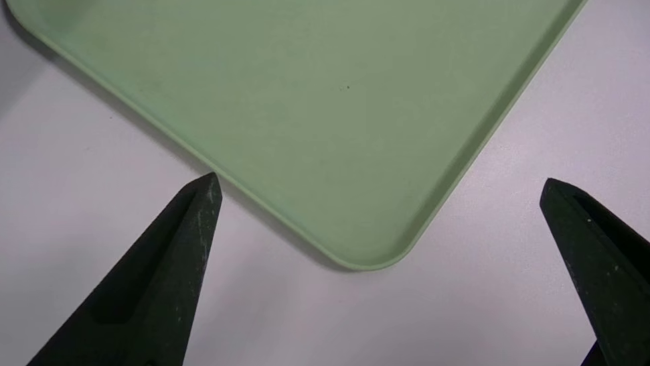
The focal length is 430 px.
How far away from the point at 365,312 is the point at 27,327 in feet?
0.604

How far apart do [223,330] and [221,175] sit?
0.088 meters

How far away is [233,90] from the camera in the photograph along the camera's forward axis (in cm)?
25.7

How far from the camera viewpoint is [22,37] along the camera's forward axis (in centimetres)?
25.0

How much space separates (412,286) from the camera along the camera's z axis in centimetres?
25.7

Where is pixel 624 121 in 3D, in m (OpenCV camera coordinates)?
(0.204, -0.042, 0.284)

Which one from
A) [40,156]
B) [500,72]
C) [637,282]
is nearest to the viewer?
[637,282]

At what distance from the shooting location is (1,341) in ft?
0.762

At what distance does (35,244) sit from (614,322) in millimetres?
266

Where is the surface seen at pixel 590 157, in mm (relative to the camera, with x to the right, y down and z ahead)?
(178, -17, 278)

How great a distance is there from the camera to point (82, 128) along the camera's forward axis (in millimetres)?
248

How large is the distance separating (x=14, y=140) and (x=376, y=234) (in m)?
0.207

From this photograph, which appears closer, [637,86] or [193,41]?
[193,41]

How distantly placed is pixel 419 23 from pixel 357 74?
2.07 inches

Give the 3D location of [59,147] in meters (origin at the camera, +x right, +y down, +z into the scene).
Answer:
(-0.146, -0.019, 0.246)

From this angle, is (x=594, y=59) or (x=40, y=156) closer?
(x=40, y=156)

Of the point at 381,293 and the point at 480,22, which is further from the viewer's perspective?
the point at 480,22

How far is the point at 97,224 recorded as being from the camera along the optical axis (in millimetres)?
244

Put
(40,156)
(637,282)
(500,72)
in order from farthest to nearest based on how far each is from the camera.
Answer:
(500,72) > (40,156) > (637,282)

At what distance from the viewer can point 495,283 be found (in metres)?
0.263

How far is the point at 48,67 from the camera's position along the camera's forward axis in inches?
9.85

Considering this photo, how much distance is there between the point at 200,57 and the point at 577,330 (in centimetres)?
28.9

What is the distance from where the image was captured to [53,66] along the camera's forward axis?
0.250 metres
